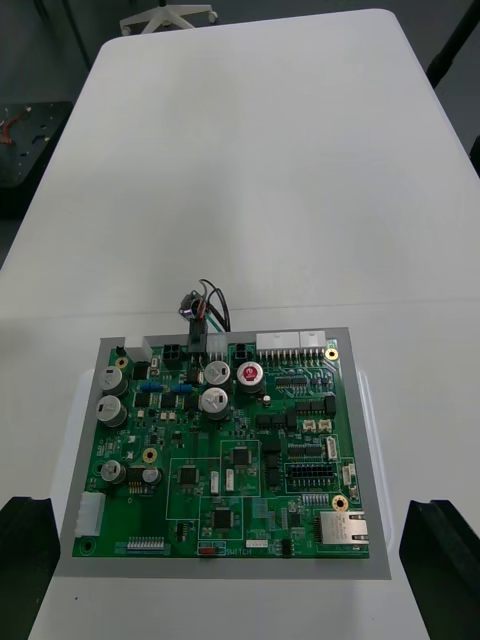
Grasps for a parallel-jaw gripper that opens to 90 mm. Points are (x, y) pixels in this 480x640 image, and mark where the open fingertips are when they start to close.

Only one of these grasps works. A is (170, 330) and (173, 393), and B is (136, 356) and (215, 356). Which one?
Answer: A

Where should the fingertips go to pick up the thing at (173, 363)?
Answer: [[173, 336], [177, 384]]

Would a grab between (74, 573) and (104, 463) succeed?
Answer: No

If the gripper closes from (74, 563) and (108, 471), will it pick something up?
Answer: No

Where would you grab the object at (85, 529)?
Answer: [[66, 513], [120, 513]]

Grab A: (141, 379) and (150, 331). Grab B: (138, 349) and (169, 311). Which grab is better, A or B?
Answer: A

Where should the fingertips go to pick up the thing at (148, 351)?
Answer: [[134, 375], [155, 337]]

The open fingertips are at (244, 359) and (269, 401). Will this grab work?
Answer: Yes

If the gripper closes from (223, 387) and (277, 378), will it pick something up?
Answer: No

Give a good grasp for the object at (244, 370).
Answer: [[243, 359], [258, 407]]

